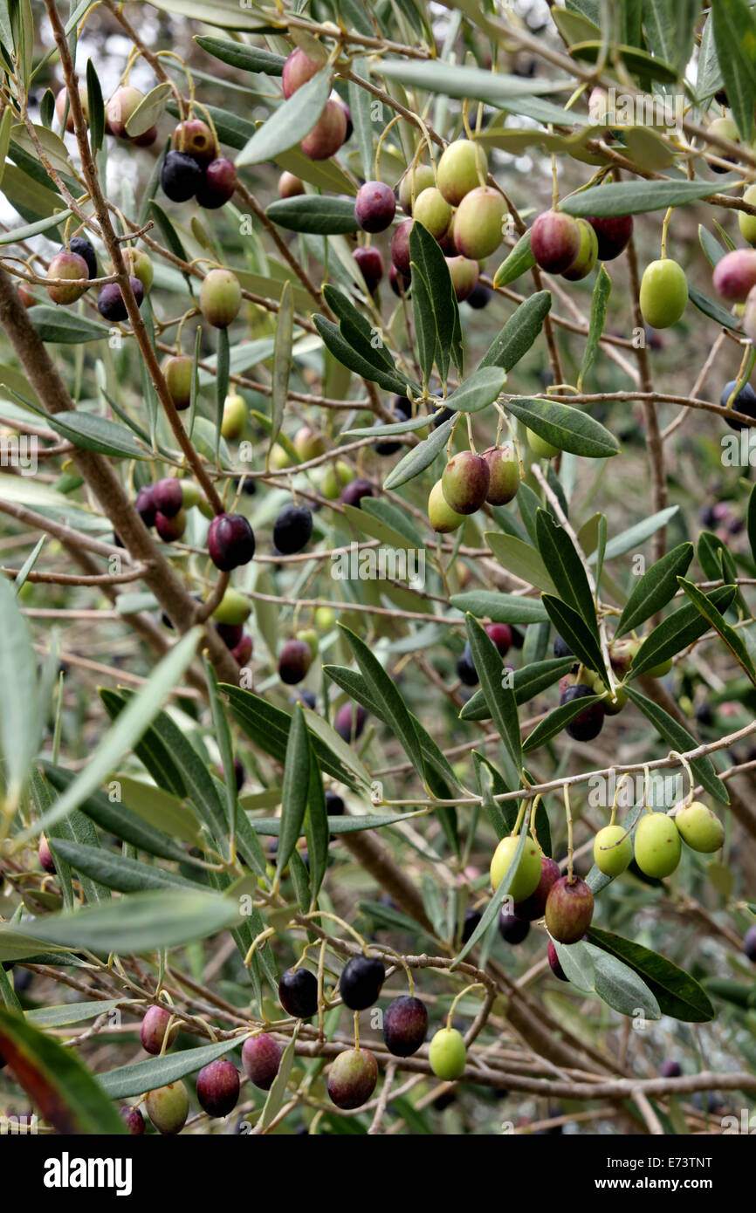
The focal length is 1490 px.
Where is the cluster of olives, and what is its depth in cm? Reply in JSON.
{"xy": [659, 840], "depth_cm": 44.0}
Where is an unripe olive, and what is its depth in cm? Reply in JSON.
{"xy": [479, 222], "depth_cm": 44.9}
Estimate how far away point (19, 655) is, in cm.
32.8
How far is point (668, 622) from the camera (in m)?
0.472
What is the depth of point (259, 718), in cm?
45.3
